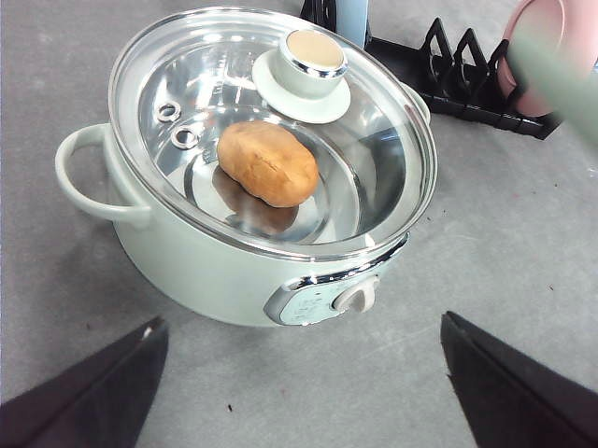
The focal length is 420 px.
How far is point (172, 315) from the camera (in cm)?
35.1
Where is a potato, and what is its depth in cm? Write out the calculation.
Location: (263, 156)
Opposite edges: (228, 127), (307, 196)
Apparent size = sqrt((307 - 228)^2 + (196 - 127)^2) = 105 px
Real size: about 9.0 cm
Distance = focal length * real size / apparent size = 420 * 9.0 / 105 = 36.0 cm
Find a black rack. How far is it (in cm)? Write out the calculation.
Location: (458, 89)
Opposite edges: (451, 115), (475, 38)
Apparent size = sqrt((475 - 451)^2 + (115 - 38)^2) = 81 px
Real size: about 12.2 cm
Distance = focal length * real size / apparent size = 420 * 12.2 / 81 = 63.3 cm
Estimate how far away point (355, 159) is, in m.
0.42
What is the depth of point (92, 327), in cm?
32.9
